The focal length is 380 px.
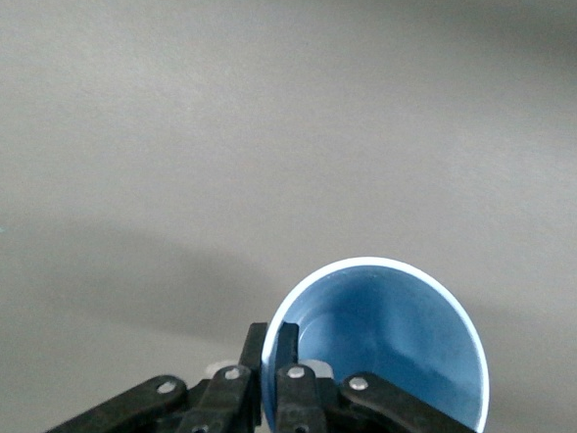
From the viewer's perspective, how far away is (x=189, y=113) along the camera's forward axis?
338 millimetres

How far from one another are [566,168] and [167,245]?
1.191 feet

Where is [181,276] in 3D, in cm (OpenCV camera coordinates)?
(-9.8, 5.5, 35.0)

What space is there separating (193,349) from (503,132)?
0.34 meters

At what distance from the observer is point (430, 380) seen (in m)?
0.16

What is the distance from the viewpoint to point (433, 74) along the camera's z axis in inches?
12.80

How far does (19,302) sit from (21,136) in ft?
0.50

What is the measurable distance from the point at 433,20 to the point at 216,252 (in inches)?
10.95

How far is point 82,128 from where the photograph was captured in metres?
0.34

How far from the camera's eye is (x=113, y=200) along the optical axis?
34.7 centimetres

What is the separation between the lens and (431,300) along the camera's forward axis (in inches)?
5.85

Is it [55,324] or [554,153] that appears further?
[55,324]

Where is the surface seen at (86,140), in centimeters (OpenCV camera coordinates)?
(-18.1, -6.8, 34.4)

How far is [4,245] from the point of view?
35.5cm

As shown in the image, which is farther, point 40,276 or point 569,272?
point 40,276

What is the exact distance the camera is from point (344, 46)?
32.7 cm

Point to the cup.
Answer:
(379, 356)
